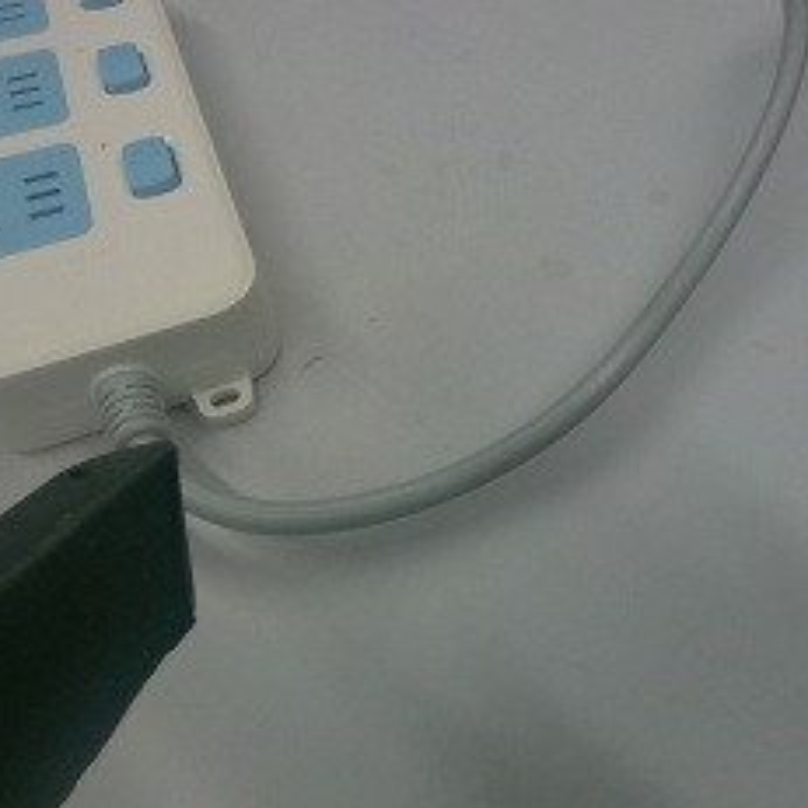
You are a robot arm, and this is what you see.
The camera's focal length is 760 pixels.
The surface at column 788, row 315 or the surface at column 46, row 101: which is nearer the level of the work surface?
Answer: surface at column 788, row 315
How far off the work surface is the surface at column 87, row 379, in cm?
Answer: 2.1
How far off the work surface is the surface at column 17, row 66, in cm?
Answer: 3.0
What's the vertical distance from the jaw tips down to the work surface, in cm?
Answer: 5.6
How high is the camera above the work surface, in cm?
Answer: 15.6
